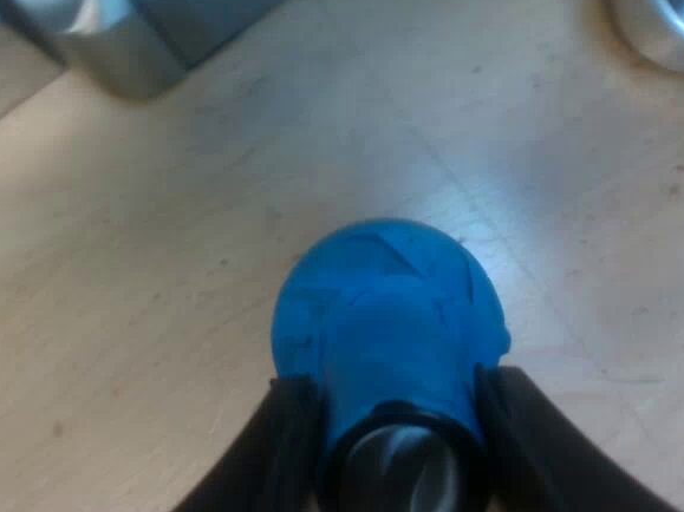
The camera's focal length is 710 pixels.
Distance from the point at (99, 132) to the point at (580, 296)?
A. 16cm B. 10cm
A
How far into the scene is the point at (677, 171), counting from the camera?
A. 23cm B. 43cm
A
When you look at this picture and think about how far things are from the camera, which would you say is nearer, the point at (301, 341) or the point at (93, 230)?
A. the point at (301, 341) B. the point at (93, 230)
A
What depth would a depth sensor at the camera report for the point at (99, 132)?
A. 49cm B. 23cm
B
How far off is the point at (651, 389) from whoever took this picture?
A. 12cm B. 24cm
B
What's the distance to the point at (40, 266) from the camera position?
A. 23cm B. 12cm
A
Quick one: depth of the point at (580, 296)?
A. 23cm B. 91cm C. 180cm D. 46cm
A
